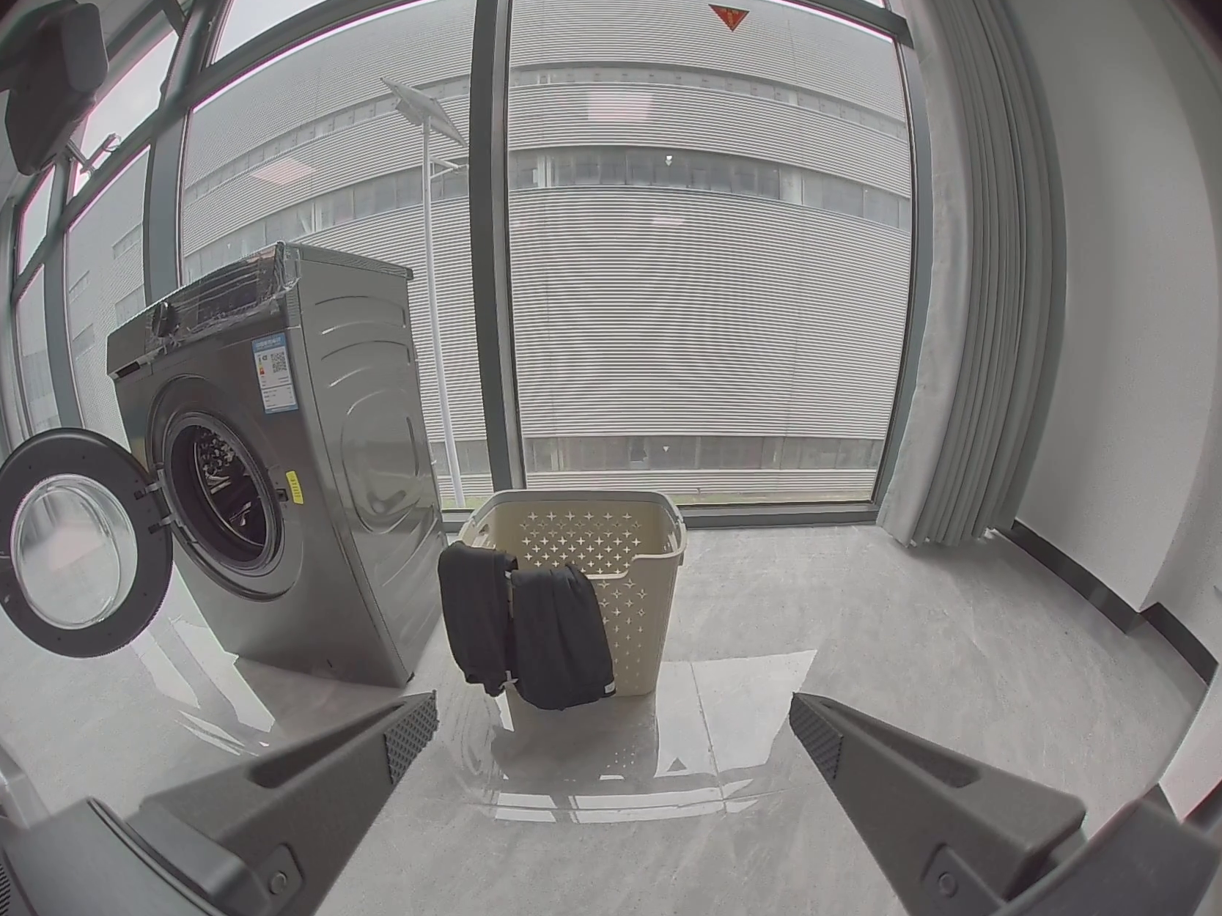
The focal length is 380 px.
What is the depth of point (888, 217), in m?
0.947
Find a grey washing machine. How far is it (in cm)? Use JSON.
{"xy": [277, 473], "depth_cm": 49.1}
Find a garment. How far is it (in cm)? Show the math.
Position in the image: (561, 637)
Opposite edges: (514, 643), (604, 632)
Size in the image = sqrt((604 - 514)^2 + (643 - 632)^2) = 91 px
True size: about 14.3 cm
Depth = focal length * true size / size in the image = 380 * 14.3 / 91 = 59.7 cm
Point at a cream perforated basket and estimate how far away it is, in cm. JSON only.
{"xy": [624, 539], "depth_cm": 81.8}
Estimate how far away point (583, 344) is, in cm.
117.1
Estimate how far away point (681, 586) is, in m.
1.056
